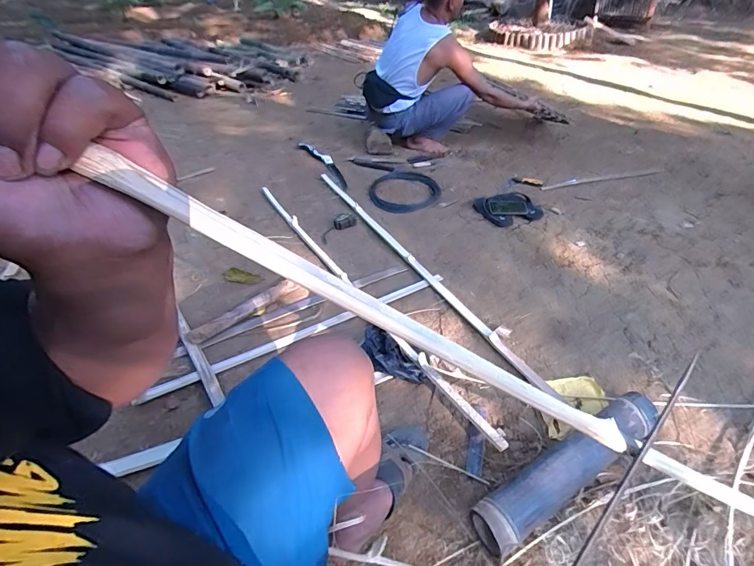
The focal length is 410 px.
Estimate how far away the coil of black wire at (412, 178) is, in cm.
189.7
